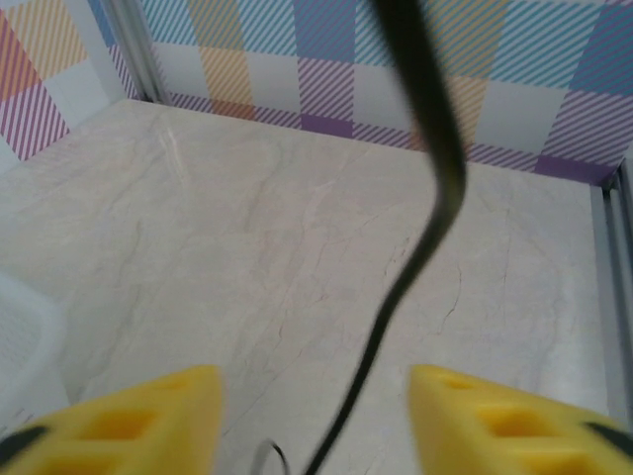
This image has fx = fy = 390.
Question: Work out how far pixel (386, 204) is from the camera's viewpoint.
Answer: 43.5 cm

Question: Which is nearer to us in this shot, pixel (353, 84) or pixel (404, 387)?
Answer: Pixel (404, 387)

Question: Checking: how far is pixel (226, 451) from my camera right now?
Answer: 26.4 cm

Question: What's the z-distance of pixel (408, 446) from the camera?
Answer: 26.0 cm

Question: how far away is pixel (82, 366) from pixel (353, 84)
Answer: 47.2 cm

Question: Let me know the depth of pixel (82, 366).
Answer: 31.4 cm

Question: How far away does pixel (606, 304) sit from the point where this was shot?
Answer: 33.0 cm

